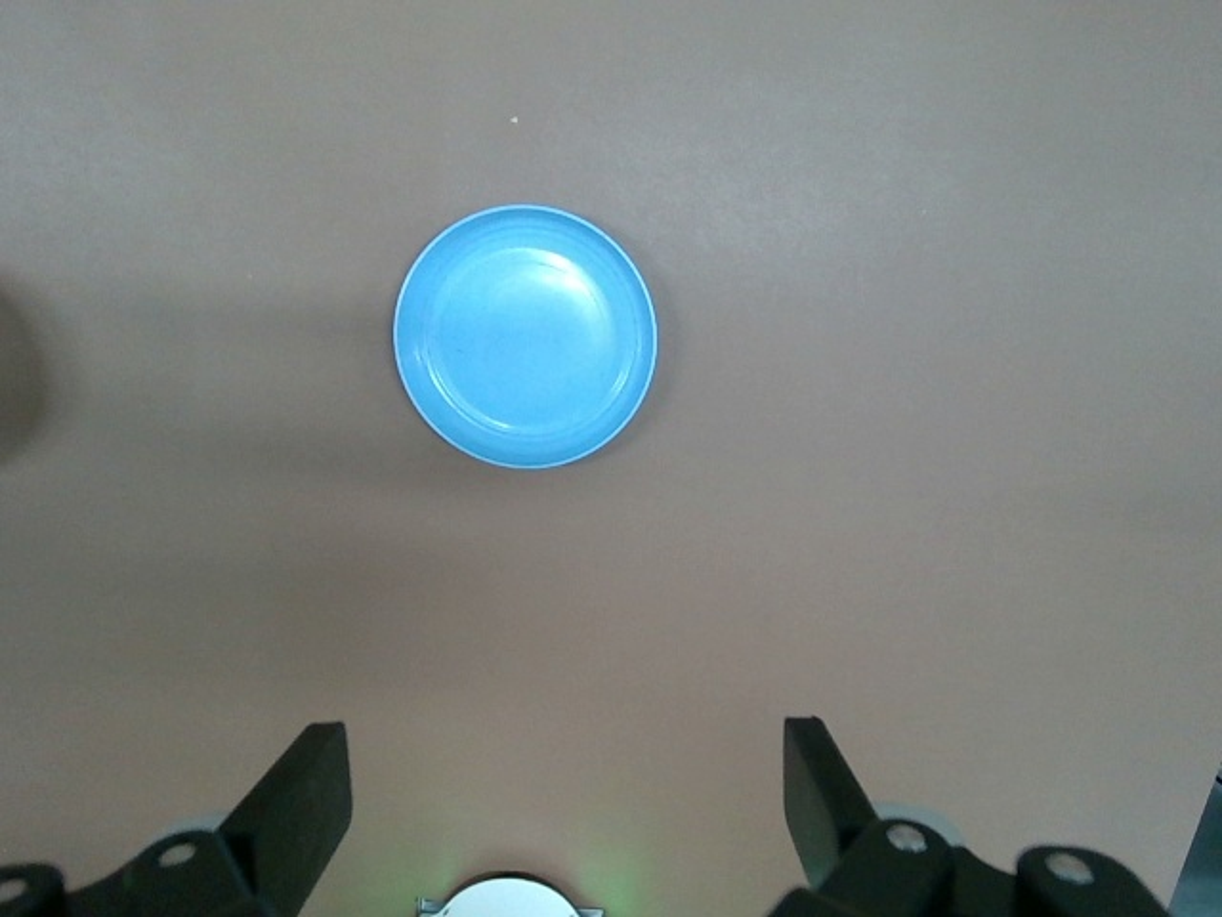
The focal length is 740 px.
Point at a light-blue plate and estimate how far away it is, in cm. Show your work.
Position in the image: (524, 316)
Opposite edges: (525, 205), (525, 467)
Span in pixels = 467 - 205 = 262 px
Physical span: about 19.7 cm
Distance from the camera = focal length * physical span / span in pixels = 740 * 19.7 / 262 = 55.6 cm
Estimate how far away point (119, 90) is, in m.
0.52
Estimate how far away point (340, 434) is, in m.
0.59
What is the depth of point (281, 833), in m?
0.12
